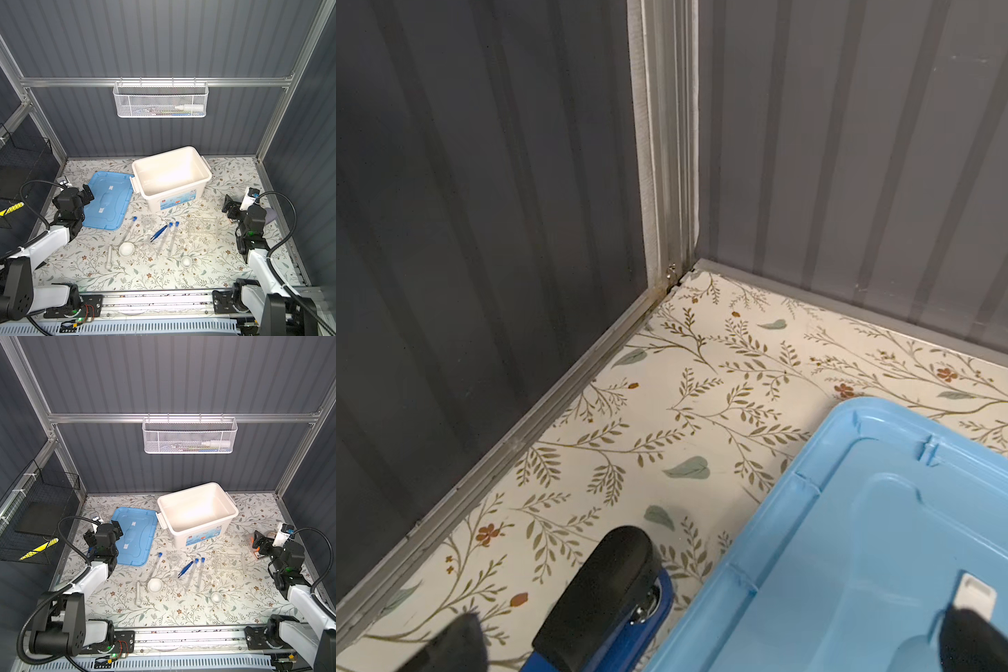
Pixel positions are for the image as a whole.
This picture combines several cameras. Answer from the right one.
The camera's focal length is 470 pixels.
1. In the direction the fingers point, how far is the dark blue stapler at pixel (583, 647) ahead of the jaws? Use a full sentence.
In the pointing direction, the distance still to close between the jaws and the dark blue stapler at pixel (583, 647) is 0.069 m.
2. In which direction and by how much should the end effector translate sideways to align with the dark blue stapler at pixel (583, 647)? Use a full sentence.
Measured left/right from the fingertips, the dark blue stapler at pixel (583, 647) sits 0.054 m left.
